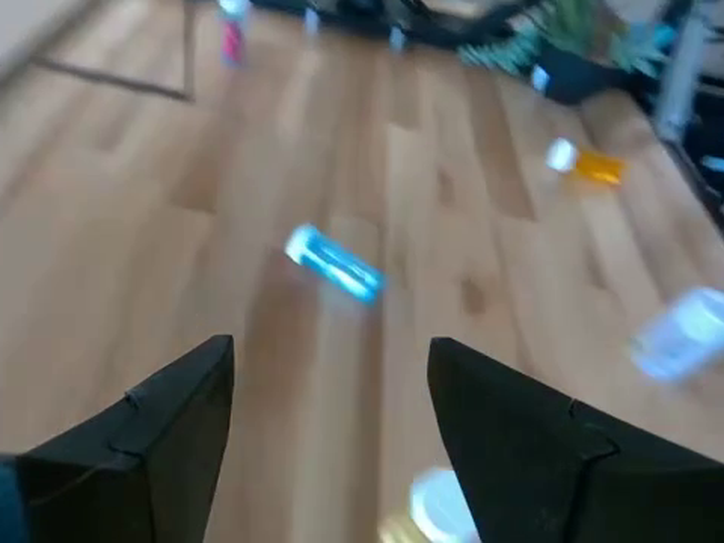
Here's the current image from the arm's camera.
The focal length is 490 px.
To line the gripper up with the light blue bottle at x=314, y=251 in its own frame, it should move 1 mm right and 41 mm down.
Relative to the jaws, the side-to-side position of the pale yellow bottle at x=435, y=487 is 44 mm right.
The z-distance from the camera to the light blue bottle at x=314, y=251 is 328 mm.
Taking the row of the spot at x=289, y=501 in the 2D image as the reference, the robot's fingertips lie above it.
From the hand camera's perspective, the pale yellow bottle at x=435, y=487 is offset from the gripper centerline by 88 mm down.
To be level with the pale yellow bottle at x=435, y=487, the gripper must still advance 55 mm.
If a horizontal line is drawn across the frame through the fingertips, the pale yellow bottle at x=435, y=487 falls below it.
